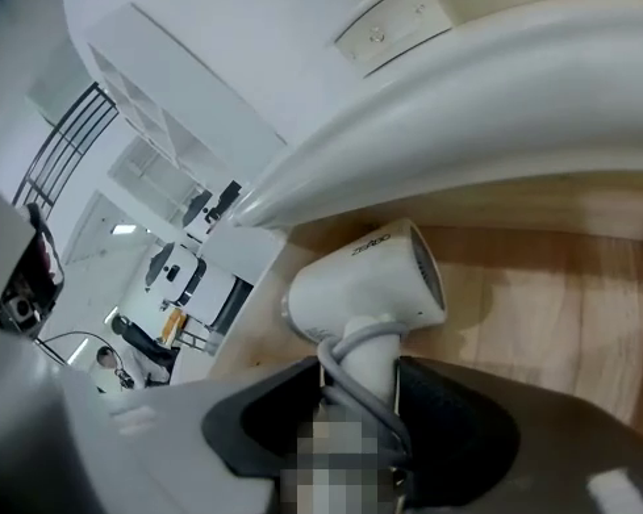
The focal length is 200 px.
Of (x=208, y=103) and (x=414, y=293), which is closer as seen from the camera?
(x=414, y=293)

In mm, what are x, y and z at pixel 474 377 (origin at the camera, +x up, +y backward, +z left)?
(-47, -54, -56)

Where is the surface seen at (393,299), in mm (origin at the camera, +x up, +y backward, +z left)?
(-21, -93, -36)

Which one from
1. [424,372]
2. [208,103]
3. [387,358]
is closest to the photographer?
[424,372]

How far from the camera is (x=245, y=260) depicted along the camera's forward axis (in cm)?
90.0

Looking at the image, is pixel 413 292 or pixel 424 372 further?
pixel 413 292

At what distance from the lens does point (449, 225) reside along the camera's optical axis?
0.478 feet

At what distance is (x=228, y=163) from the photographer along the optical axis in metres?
0.758

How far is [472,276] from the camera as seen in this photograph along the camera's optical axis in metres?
0.113

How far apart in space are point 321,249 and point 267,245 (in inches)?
29.67

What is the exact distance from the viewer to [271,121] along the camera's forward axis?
74.6cm

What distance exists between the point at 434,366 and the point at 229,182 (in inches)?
61.43

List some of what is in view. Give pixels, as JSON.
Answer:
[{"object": "open drawer", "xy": [570, 304]}, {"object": "dressing table", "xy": [531, 75]}]

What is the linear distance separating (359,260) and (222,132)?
0.903 meters

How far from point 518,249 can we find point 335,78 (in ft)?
1.872

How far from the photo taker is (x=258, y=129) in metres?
0.775

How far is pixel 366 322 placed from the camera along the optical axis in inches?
3.83

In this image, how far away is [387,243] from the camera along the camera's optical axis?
96 mm
